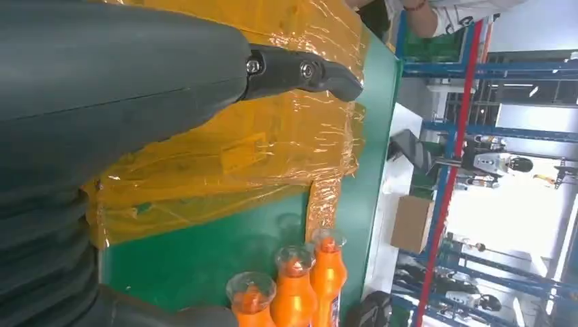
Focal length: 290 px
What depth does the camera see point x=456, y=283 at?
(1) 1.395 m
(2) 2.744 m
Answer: (2)
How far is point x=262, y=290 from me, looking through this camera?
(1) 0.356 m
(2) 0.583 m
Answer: (1)
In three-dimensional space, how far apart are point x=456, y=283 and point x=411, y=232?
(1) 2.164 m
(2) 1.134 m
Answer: (1)
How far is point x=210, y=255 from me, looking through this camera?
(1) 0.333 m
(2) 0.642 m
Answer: (1)
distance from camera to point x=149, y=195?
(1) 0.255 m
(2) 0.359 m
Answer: (1)
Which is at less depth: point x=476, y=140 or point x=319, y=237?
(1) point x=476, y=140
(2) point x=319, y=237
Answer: (2)
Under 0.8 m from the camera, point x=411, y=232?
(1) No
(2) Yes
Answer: (1)
